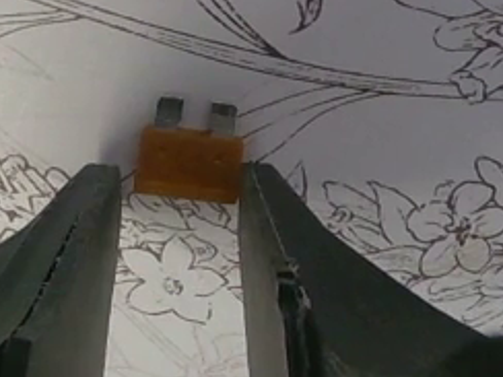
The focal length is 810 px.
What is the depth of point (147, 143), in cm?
14.5
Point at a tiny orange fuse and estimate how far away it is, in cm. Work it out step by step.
Position in the image: (192, 163)
Edge pixels: (141, 143), (241, 155)
Size in the image = √((241 - 141)² + (155 - 143)²) = 101 px
Actual size ≈ 1.8 cm
Depth = focal length × actual size / size in the image = 810 × 1.8 / 101 = 14.4 cm
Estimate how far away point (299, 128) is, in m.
0.147
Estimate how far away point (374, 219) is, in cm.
15.5
